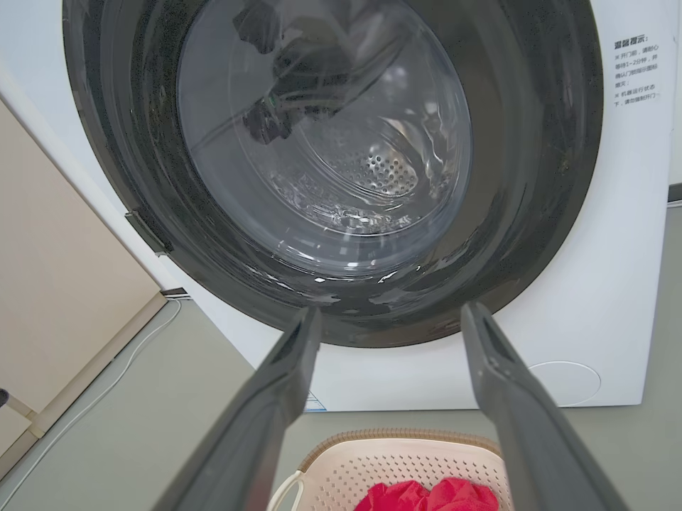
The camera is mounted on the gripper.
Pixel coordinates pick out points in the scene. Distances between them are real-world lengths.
Operator: I'd like to know the distance between the spot at pixel (136, 45) and the spot at pixel (123, 318).
Robot: Around 137.2 cm.
Operator: Looking at this photo, what's the depth of the spot at pixel (14, 343)?
Robot: Looks like 119.0 cm.
Operator: Camera distance of the spot at pixel (537, 358)?
Robot: That's 42.9 cm.
Operator: Please report the distance between the lens and the spot at pixel (612, 19).
Robot: Estimated at 23.6 cm.
Operator: If I drew a straight line from the spot at pixel (14, 343) to the spot at pixel (11, 365), how long would it be?
Robot: It comes to 6.9 cm.
Operator: Measure the straight-line distance from the spot at pixel (537, 358) to the spot at pixel (567, 24).
Robot: The distance is about 37.3 cm.
Operator: Which of the two, the spot at pixel (567, 24) or the spot at pixel (123, 318), is further from the camera?
Robot: It's the spot at pixel (123, 318).
Operator: Which is farther out, the spot at pixel (136, 45) or the spot at pixel (11, 365)?
Robot: The spot at pixel (11, 365) is the farther one.
